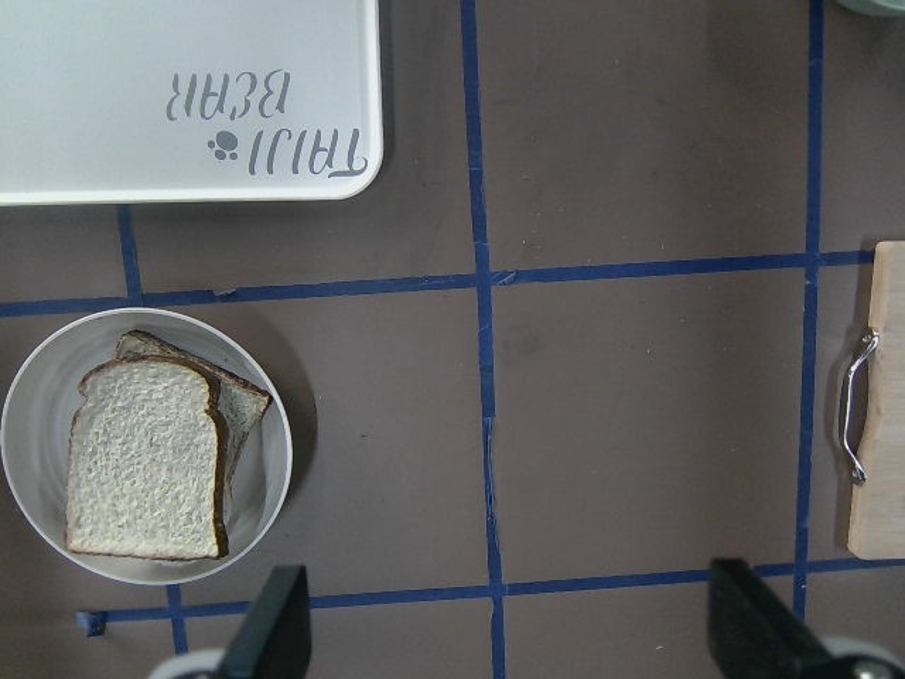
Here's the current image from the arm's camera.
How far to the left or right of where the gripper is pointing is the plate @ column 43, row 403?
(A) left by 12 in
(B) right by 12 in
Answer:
A
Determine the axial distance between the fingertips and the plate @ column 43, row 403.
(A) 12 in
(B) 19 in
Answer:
A
